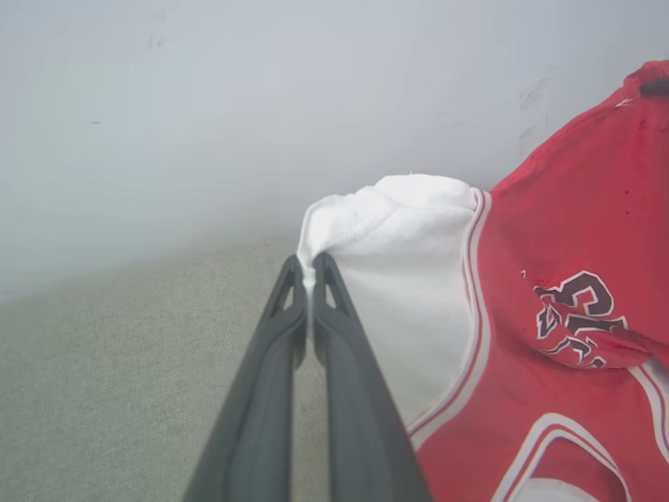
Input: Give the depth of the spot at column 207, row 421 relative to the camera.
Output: approx. 29.3 centimetres
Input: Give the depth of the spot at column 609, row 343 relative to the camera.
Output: approx. 29.3 centimetres
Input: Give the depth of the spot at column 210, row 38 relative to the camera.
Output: approx. 44.7 centimetres
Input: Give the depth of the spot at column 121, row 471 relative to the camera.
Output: approx. 26.2 centimetres
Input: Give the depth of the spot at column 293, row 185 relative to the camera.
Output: approx. 63.4 centimetres
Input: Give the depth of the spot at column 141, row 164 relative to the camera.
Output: approx. 50.6 centimetres
